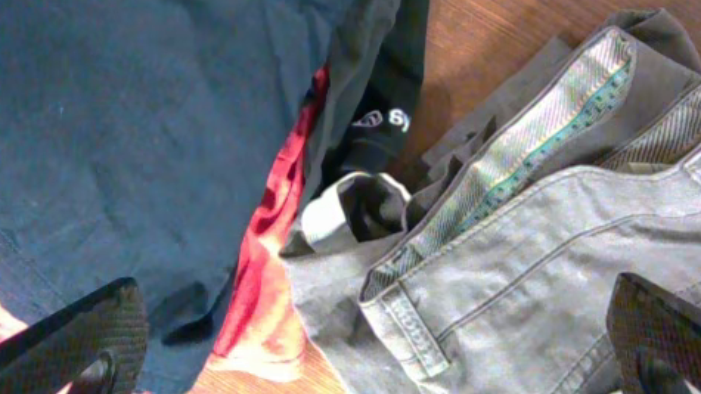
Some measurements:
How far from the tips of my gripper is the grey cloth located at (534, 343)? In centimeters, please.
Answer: About 20.9 cm.
